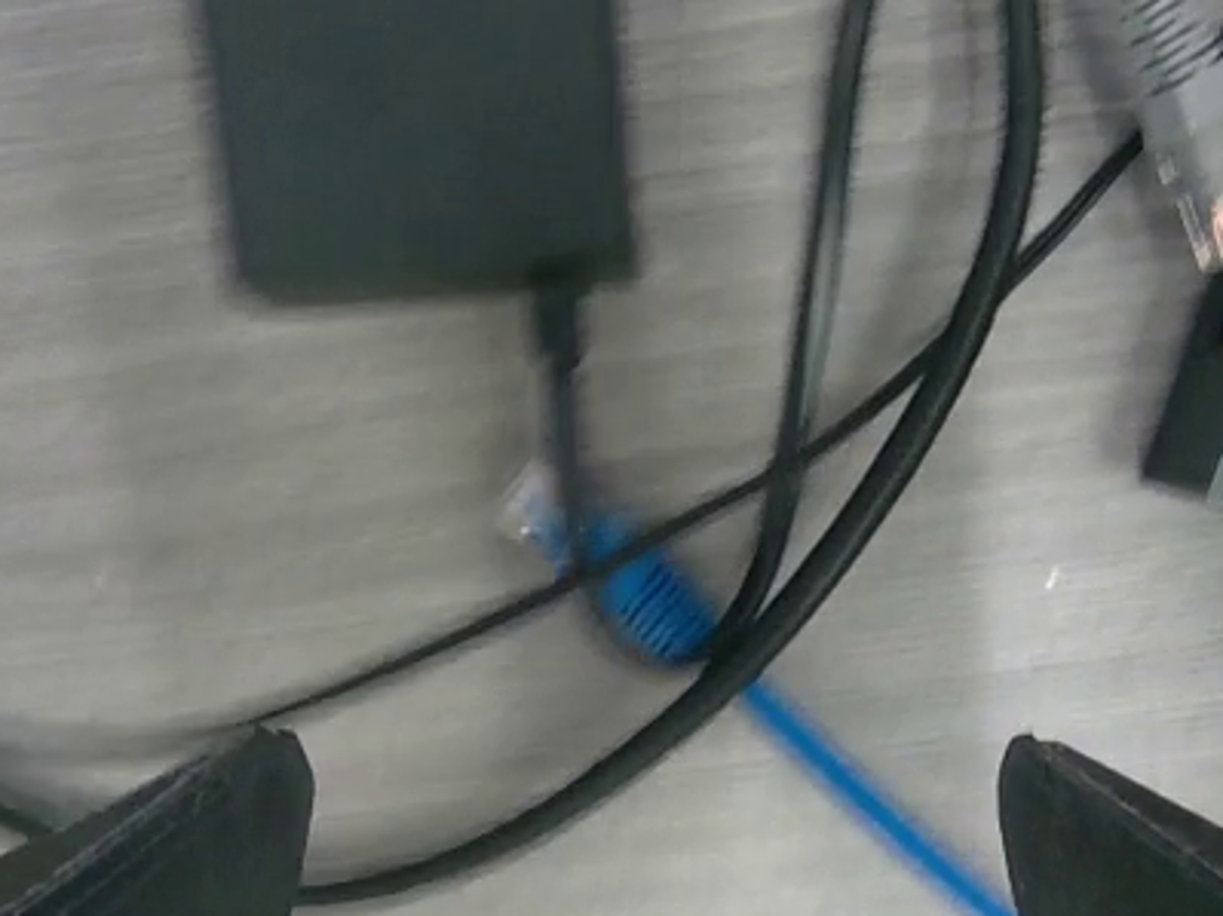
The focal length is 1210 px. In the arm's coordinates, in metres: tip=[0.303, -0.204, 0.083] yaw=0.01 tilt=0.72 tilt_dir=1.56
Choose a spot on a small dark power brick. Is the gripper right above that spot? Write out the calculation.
Small dark power brick: at (409, 29)
Going straight down, the gripper lands at: (650, 660)
Offset right in the image ≈ -0.034 m
Offset up in the image ≈ 0.096 m
Image right, in the arm's axes = (cos(yaw), sin(yaw)) = (cos(0.01), sin(0.01)) = (1.000, 0.010)
Image up, in the arm's axes = (-sin(yaw), cos(yaw)) = (-0.010, 1.000)
Move = offset right * image right + offset up * image up = -0.034 * (1.000, 0.010) + 0.096 * (-0.010, 1.000) = (-0.035, 0.096) m
New position = tip + move = (0.303, -0.204) + (-0.035, 0.096) = (0.268, -0.108) m
Distance to move = sqrt((-0.035)^2 + 0.096^2) = 0.102 m
Lined up (within 0.02 m)? 0.102 >= 0.02, so no
